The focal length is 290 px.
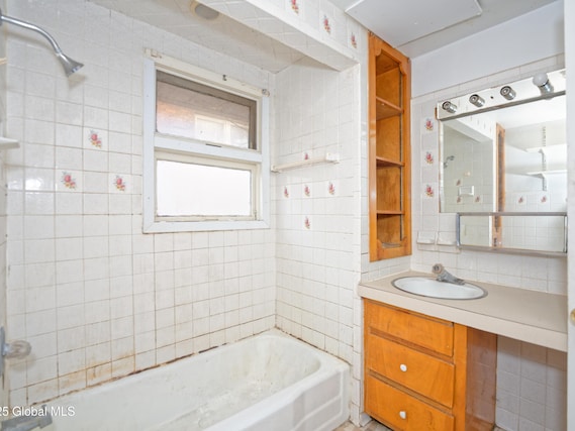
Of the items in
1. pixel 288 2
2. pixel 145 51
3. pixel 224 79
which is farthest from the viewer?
pixel 224 79

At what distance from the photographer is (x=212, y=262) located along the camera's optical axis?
6.24 feet

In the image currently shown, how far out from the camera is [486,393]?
1.50m

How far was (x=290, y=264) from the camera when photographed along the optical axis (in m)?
2.10

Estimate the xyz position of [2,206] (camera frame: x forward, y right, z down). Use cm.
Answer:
(118, -113, -4)

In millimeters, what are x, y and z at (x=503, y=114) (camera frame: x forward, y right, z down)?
(1572, 1207, -563)

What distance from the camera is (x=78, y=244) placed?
1.46m

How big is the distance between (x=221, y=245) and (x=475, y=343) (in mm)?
1519

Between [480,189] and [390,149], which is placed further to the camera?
[390,149]

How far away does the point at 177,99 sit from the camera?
72.2 inches

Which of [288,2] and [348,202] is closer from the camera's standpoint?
[288,2]

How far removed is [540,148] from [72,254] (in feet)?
7.98

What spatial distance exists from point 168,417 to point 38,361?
0.71 metres

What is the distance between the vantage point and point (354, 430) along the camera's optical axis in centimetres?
161

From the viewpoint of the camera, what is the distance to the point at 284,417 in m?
1.34

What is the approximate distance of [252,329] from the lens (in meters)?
2.11

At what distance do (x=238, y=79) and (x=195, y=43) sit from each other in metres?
0.33

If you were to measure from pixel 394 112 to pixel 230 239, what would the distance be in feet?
4.65

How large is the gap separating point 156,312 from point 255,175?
1.13 metres

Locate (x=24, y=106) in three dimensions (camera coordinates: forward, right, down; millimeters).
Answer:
(1327, -1179, -490)

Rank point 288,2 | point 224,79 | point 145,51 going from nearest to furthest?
point 288,2
point 145,51
point 224,79

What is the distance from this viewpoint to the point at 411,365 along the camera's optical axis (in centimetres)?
143

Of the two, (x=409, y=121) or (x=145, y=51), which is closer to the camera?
(x=145, y=51)
